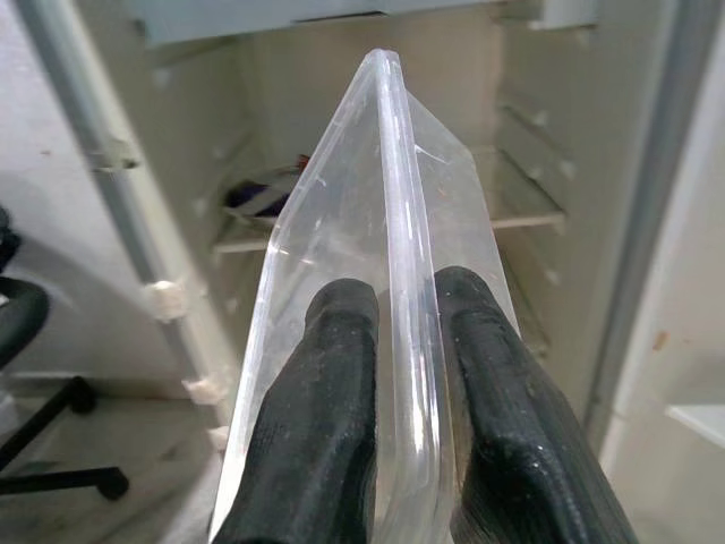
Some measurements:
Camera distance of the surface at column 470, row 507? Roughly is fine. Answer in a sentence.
In this image, the depth of the surface at column 470, row 507 is roughly 6 cm.
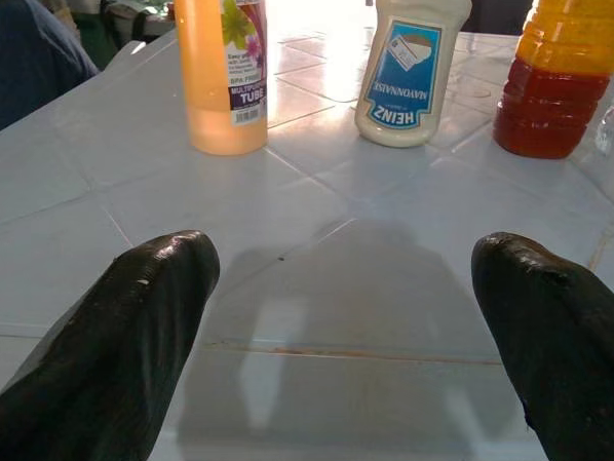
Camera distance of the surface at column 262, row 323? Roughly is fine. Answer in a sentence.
In this image, the depth of the surface at column 262, row 323 is roughly 16 cm.
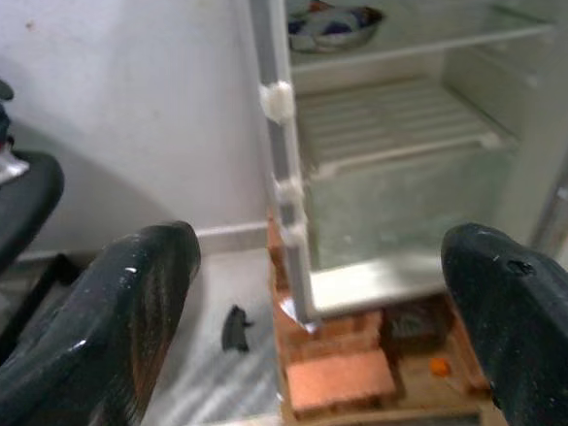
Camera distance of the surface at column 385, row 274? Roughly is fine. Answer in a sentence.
In this image, the depth of the surface at column 385, row 274 is roughly 73 cm.
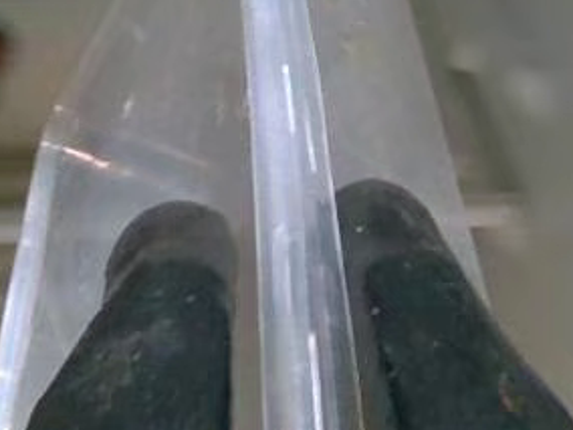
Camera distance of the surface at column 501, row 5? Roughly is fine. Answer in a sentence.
In this image, the depth of the surface at column 501, row 5 is roughly 32 cm.
